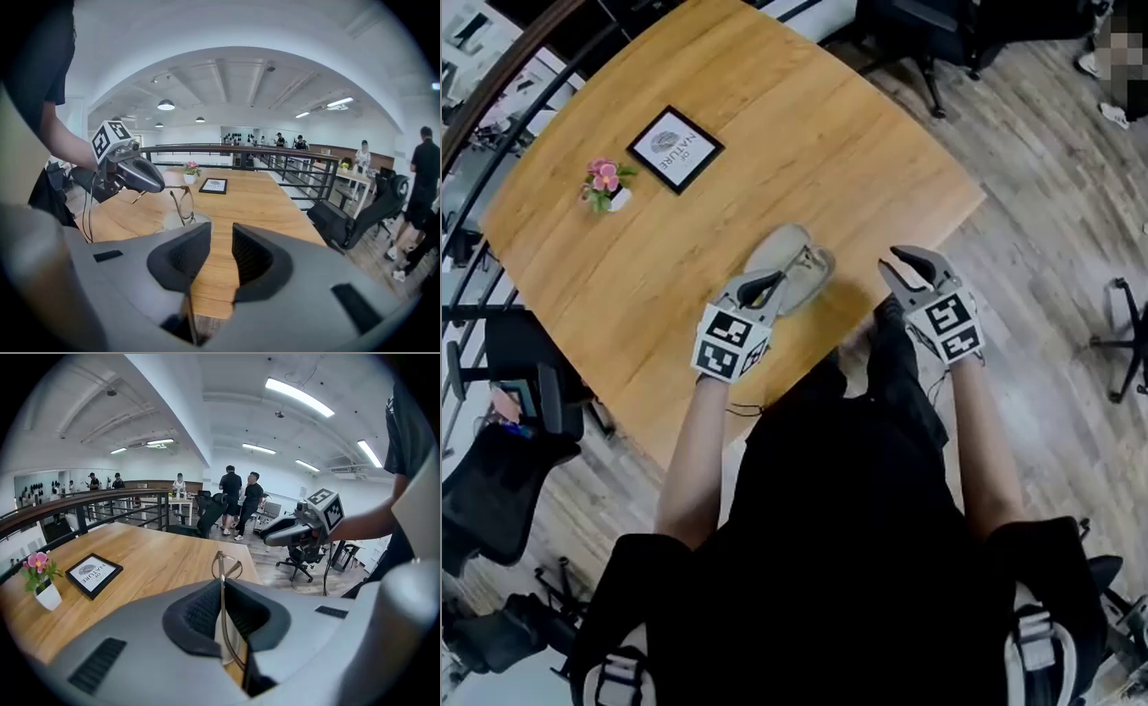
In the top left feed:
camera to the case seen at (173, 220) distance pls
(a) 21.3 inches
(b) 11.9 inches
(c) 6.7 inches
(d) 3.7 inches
b
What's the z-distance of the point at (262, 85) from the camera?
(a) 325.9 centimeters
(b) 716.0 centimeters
a
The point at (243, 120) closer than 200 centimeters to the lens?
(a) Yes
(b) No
b
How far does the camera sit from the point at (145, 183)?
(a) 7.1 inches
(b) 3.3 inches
a
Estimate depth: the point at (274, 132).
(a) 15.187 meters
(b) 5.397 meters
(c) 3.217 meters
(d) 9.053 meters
b
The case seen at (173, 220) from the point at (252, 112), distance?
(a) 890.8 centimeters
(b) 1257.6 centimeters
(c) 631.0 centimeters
c
